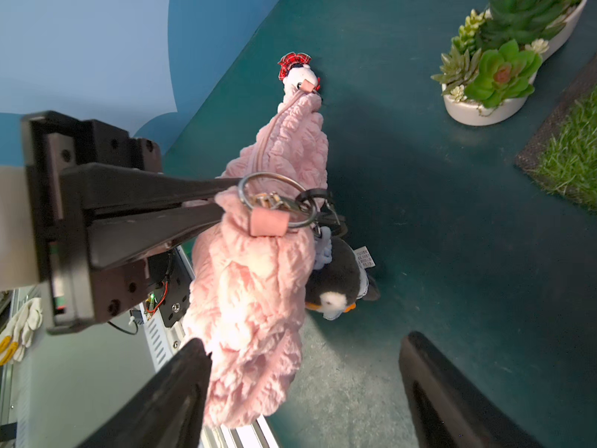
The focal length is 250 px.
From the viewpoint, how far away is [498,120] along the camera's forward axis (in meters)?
0.269

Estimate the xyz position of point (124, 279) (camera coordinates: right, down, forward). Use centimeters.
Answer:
(-9.3, 2.7, 13.4)

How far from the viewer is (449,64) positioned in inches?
10.10

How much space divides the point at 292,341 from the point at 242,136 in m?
0.421

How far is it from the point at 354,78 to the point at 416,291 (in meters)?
0.314

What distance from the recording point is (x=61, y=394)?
507 millimetres

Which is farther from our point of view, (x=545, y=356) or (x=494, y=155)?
(x=494, y=155)

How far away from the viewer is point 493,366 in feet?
0.713

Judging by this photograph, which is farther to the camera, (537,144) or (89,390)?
(89,390)

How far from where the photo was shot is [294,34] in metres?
0.521

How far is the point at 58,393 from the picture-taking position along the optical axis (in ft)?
1.683

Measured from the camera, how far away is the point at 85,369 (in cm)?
49.5

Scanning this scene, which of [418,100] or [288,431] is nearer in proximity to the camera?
[288,431]

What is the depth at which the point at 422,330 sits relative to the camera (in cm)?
24.9

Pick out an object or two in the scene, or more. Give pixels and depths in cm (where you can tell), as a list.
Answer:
- succulent pot (490, 104): 24.1 cm
- bag (250, 279)

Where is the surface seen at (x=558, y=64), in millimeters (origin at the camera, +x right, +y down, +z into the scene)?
(277, -159, 262)

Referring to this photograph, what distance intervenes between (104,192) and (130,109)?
0.562 metres

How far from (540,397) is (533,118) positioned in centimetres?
24.1
